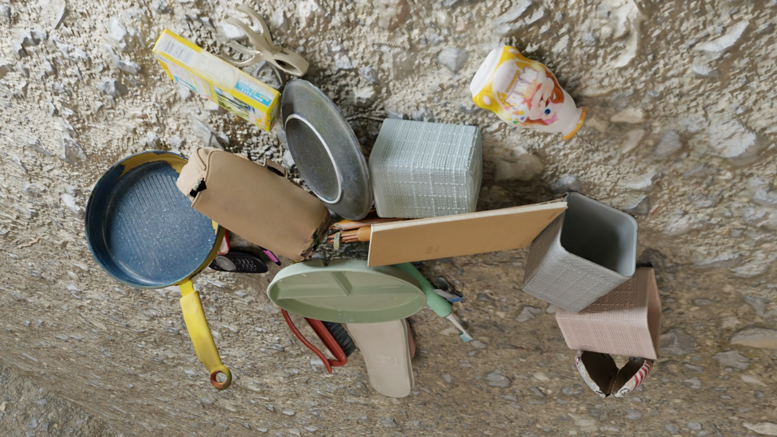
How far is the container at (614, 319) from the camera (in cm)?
71.4
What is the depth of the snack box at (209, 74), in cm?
64.1
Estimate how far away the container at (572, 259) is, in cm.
66.0
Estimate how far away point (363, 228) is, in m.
0.688
